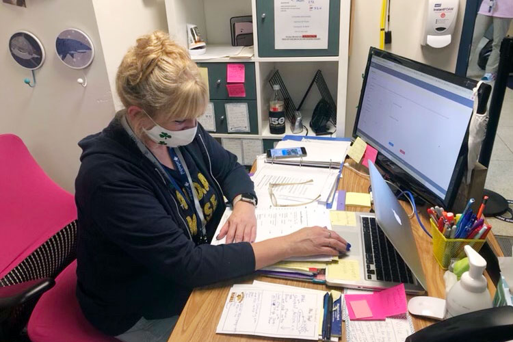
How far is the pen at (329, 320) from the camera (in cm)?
81.5
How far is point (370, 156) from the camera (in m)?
1.40
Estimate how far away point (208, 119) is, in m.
2.06
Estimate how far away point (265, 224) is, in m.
1.13
